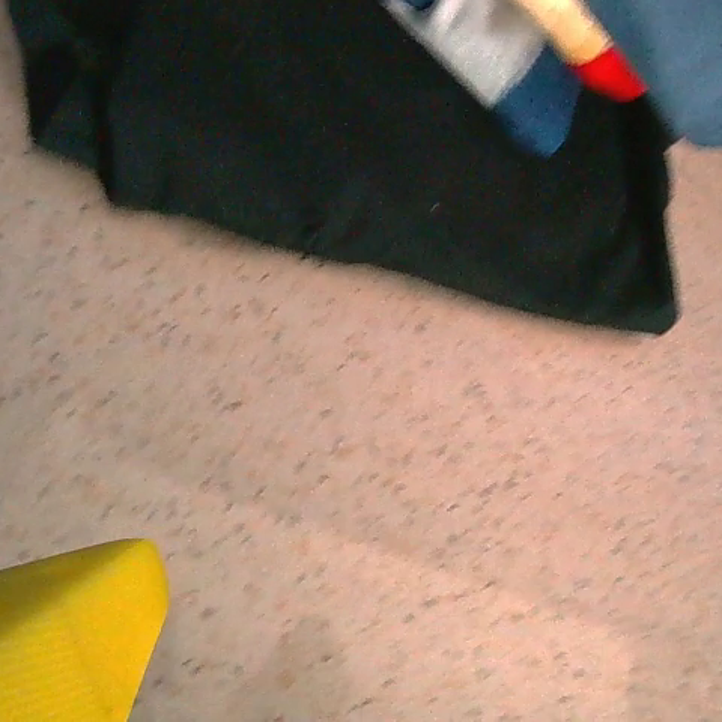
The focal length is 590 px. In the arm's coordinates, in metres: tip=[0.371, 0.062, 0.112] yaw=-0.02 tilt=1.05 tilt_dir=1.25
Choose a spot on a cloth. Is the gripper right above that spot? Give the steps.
Cloth: at (292, 124)
Spot straight below the gripper: (296, 622)
Offset right in the picture ≈ -0.033 m
Offset up in the picture ≈ 0.143 m
Picture right, in the arm's axes = (cos(yaw), sin(yaw)) = (cos(-0.02), sin(-0.02)) = (1.000, -0.020)
Picture up, in the arm's axes = (-sin(yaw), cos(yaw)) = (0.020, 1.000)
Move = offset right * picture right + offset up * picture up = -0.033 * (1.000, -0.020) + 0.143 * (0.020, 1.000) = (-0.030, 0.144) m
New position = tip + move = (0.371, 0.062) + (-0.030, 0.144) = (0.341, 0.206) m
Distance to move = sqrt((-0.030)^2 + 0.144^2) = 0.147 m
Lined up (within 0.02 m)? 0.147 >= 0.02, so no
